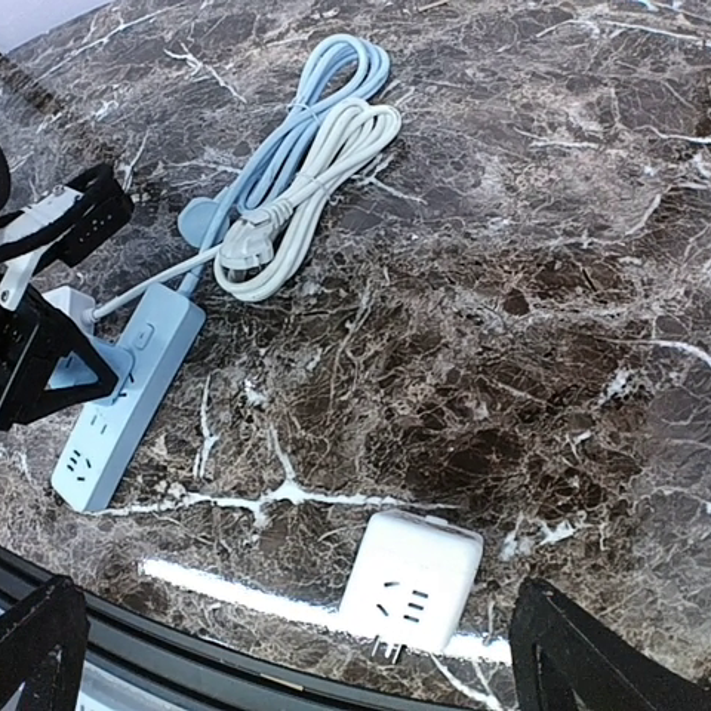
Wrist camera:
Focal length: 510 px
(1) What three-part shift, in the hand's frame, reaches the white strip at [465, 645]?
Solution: Go 9.3 cm right, 16.4 cm down and 8.9 cm forward.
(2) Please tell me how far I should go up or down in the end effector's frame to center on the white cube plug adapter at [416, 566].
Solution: The gripper's vertical error to the white cube plug adapter at [416, 566], expressed in its own frame, is 9.2 cm down.
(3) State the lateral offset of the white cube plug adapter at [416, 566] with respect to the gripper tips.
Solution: From here, 5.3 cm right.
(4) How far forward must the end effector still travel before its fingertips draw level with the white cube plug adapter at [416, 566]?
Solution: Around 9.1 cm forward.
